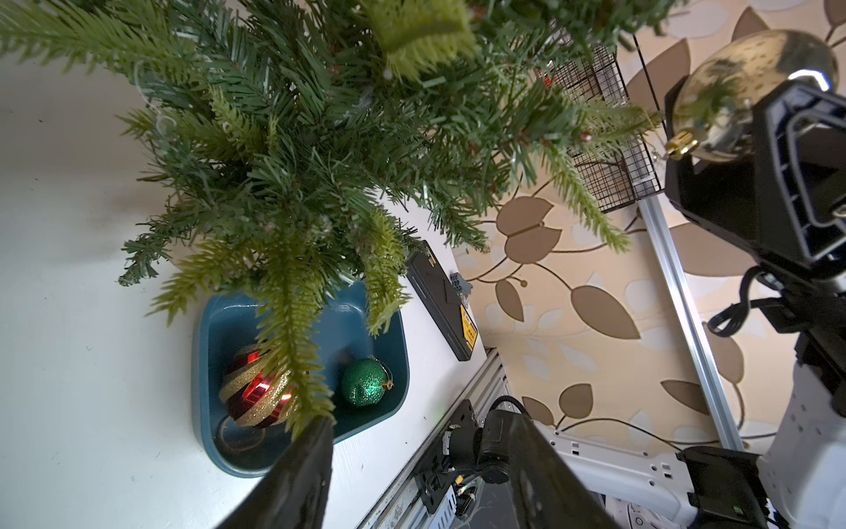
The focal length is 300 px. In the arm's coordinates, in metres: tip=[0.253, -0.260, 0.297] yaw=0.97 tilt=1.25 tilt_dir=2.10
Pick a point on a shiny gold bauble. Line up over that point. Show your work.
Shiny gold bauble: pixel (703, 131)
Where the gripper would land: (152, 448)
Offset right in the picture: about 0.093 m
Offset up in the picture: about 0.138 m
Picture right, in the arm's axes = (cos(yaw), sin(yaw)) = (cos(0.97), sin(0.97)) = (0.565, 0.825)
Picture up, in the arm's axes = (-sin(yaw), cos(yaw)) = (-0.825, 0.565)
Move = offset right * picture right + offset up * picture up = 0.093 * (0.565, 0.825) + 0.138 * (-0.825, 0.565) = (-0.061, 0.155) m
New position = tip + move = (0.253, -0.260) + (-0.061, 0.155) = (0.192, -0.105) m
Distance to move = sqrt((-0.061)^2 + 0.155^2) = 0.167 m
Lined up before the move (within 0.02 m)? 0.167 >= 0.02, so no
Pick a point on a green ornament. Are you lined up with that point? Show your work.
Green ornament: pixel (365, 381)
Where the gripper would land: (152, 448)
Offset right in the picture: about 0.176 m
Offset up in the picture: about 0.071 m
Picture right, in the arm's axes = (cos(yaw), sin(yaw)) = (cos(0.97), sin(0.97)) = (0.565, 0.825)
Picture up, in the arm's axes = (-sin(yaw), cos(yaw)) = (-0.825, 0.565)
Move = offset right * picture right + offset up * picture up = 0.176 * (0.565, 0.825) + 0.071 * (-0.825, 0.565) = (0.041, 0.185) m
New position = tip + move = (0.253, -0.260) + (0.041, 0.185) = (0.294, -0.075) m
Distance to move = sqrt(0.041^2 + 0.185^2) = 0.189 m
Lined up (within 0.02 m)? 0.189 >= 0.02, so no
